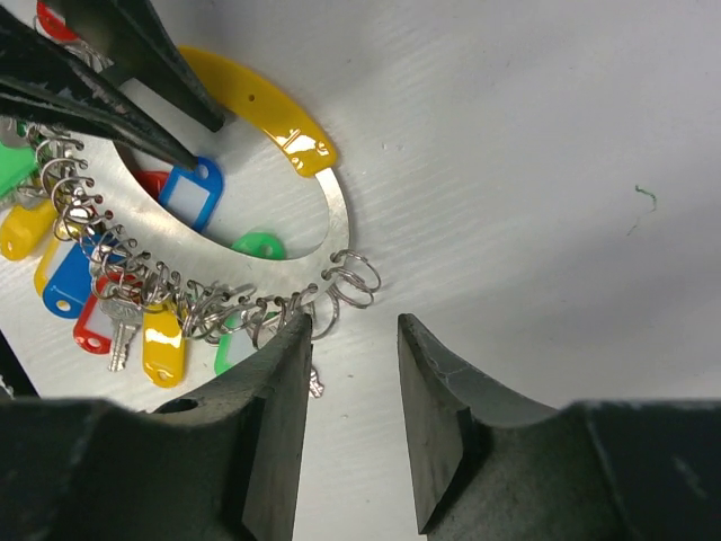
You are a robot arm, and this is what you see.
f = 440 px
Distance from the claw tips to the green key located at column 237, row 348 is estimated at 3 in.
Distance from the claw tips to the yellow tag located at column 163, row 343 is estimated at 4 in.
